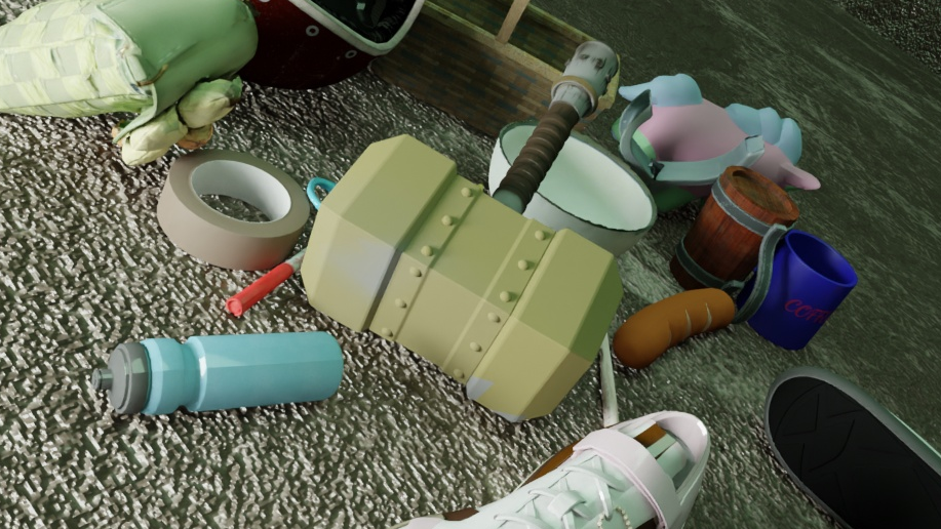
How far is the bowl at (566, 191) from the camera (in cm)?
82.2
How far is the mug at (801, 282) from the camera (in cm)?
90.7
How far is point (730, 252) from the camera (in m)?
0.83
